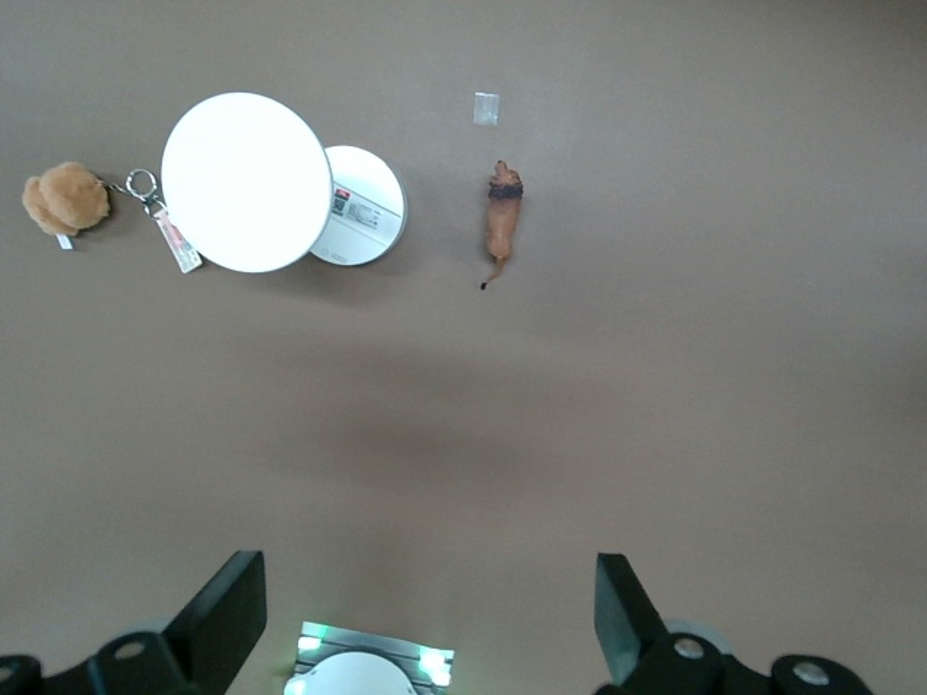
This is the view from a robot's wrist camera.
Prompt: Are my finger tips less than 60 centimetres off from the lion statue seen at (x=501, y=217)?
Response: Yes

